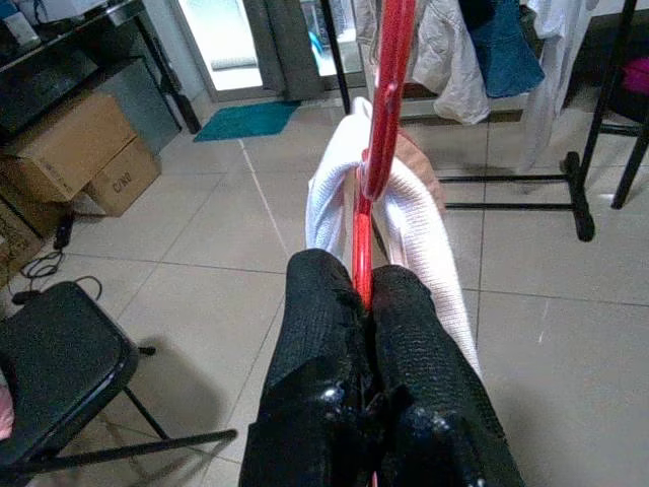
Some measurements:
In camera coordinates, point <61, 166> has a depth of 146.1 centimetres.
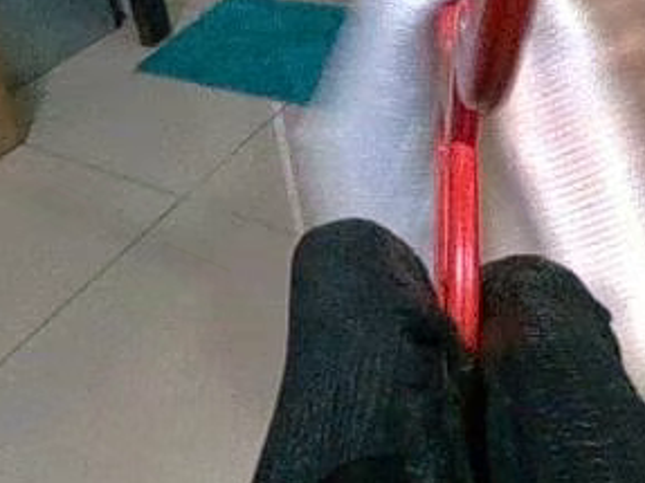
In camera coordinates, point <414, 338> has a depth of 7.5 centimetres.
